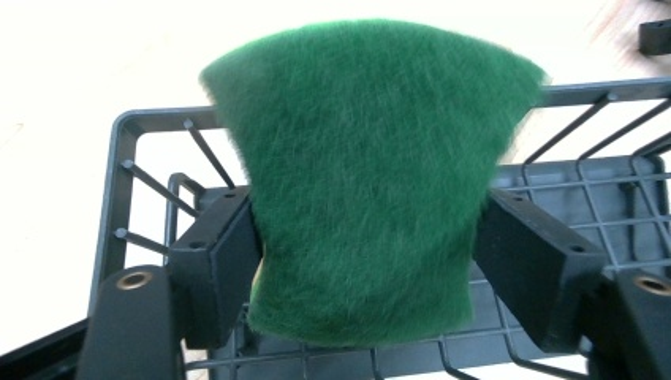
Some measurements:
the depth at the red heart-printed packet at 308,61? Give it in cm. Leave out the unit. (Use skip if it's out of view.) skip
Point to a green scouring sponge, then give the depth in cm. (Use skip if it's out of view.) 364,182, 7 centimeters
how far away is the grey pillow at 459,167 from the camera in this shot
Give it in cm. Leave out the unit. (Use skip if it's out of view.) skip
